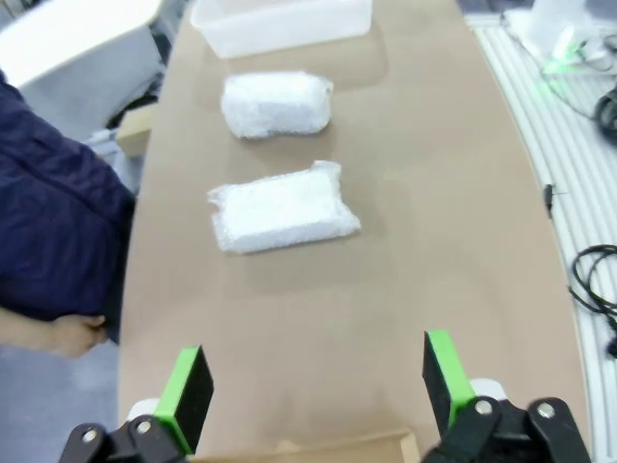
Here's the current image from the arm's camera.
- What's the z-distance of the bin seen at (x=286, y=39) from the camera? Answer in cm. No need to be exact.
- 65 cm
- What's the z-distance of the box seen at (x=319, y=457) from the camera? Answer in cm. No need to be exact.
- 40 cm
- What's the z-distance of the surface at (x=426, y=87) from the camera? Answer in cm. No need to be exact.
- 58 cm
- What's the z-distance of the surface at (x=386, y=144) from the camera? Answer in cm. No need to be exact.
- 55 cm
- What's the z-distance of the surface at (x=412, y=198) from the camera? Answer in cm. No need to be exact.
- 51 cm
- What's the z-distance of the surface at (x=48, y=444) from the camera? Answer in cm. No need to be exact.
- 133 cm
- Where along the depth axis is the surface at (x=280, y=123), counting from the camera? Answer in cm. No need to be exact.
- 55 cm
